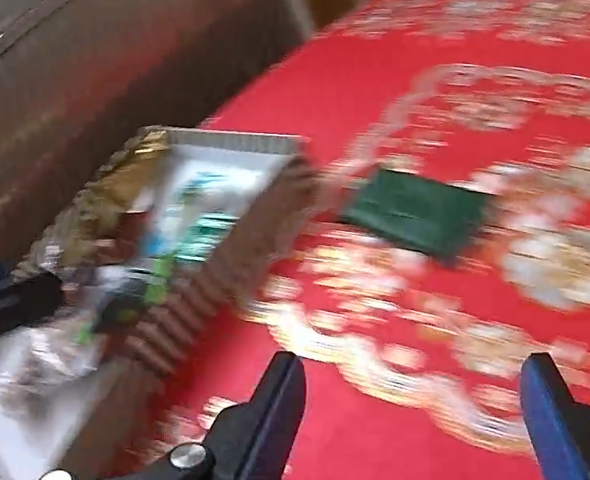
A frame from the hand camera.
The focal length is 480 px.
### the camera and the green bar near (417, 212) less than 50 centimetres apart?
yes

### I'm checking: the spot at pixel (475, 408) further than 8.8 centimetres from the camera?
yes

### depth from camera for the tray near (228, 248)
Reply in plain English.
From where the picture was taken, the tray near (228, 248) is about 29.2 centimetres away.

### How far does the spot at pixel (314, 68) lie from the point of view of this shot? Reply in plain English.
From where the picture was taken, the spot at pixel (314, 68) is about 49.3 centimetres away.

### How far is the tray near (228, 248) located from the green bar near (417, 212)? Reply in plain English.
The distance separating the tray near (228, 248) and the green bar near (417, 212) is roughly 11.5 centimetres.

